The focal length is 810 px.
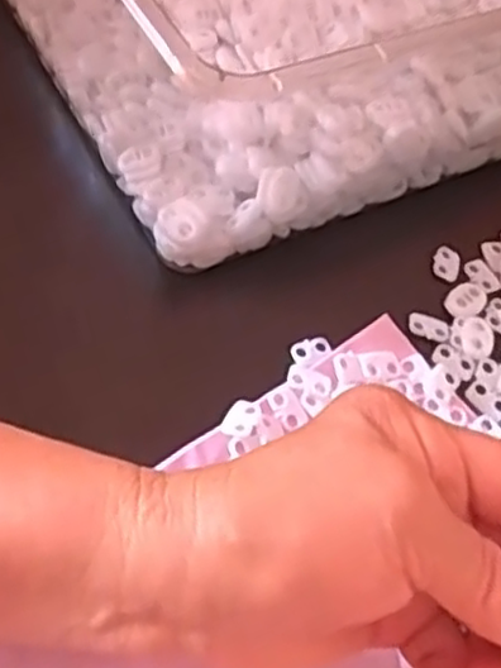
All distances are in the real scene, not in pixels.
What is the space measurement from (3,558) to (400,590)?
11.0cm

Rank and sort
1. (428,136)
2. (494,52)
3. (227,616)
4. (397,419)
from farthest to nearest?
1. (494,52)
2. (428,136)
3. (397,419)
4. (227,616)

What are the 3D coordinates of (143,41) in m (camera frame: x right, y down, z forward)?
(-0.055, -0.154, 0.406)

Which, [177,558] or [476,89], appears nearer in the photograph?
[177,558]

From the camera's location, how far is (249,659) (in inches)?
9.67

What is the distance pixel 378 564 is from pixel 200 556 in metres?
0.047

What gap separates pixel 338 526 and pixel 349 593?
0.017 meters

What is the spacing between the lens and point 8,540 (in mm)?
240

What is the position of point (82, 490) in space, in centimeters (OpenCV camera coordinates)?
(-5.0, 4.5, 24.5)

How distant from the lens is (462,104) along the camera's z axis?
0.417m

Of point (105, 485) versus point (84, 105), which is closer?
point (105, 485)

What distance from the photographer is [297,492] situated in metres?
0.236

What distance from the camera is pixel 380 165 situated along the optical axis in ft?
1.281

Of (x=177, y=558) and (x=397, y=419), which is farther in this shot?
(x=397, y=419)

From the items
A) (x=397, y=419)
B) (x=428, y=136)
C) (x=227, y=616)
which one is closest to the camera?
(x=227, y=616)

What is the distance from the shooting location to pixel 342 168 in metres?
0.375

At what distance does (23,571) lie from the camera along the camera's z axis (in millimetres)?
242

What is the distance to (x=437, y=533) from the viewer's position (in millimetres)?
237

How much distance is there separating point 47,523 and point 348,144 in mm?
219

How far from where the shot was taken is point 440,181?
45.2 centimetres

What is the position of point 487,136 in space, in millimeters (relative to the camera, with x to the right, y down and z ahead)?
(121, -103, 425)

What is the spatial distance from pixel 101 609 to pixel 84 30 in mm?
300

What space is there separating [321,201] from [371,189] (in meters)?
0.036
